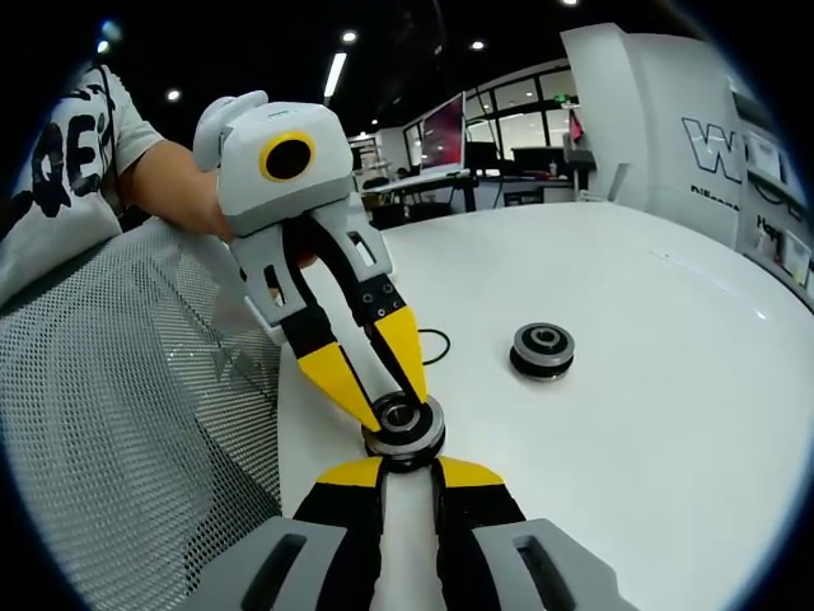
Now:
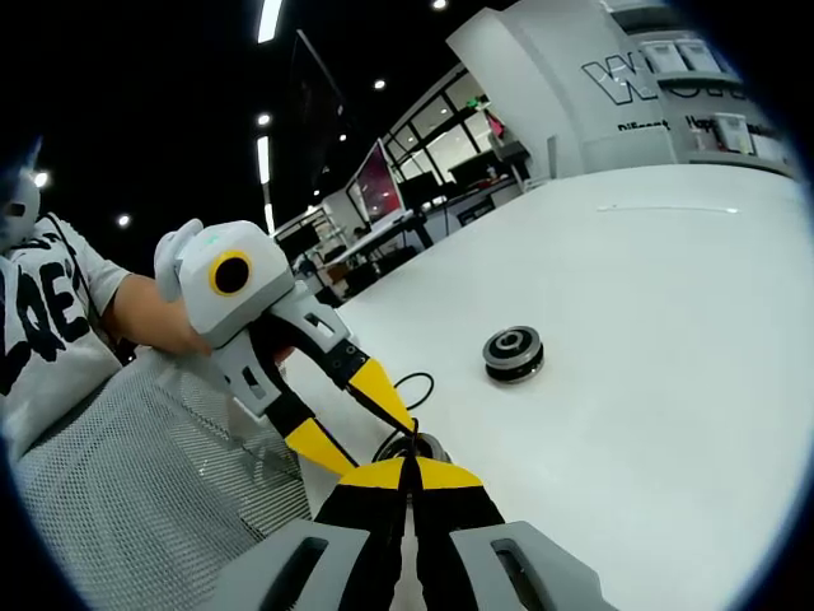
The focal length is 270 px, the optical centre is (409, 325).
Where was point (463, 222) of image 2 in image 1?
[508, 202]
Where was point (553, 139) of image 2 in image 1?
[626, 166]
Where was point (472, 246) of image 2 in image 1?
[521, 227]
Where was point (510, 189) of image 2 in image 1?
[565, 191]
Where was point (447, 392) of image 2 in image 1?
[463, 363]
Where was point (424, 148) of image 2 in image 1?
[496, 119]
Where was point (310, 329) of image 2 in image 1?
[350, 248]
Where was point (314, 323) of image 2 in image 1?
[356, 244]
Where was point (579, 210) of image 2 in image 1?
[631, 242]
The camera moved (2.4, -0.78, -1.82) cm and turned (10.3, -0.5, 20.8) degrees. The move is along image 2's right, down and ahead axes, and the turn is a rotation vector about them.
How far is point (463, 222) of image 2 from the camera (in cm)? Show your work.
In image 1: (508, 202)
Lens distortion: too large to triangulate
Depth by eye ≈ 197.0 cm
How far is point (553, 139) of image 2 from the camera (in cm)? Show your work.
In image 1: (626, 166)
Lens distortion: too large to triangulate
Depth by eye ≈ 152.6 cm
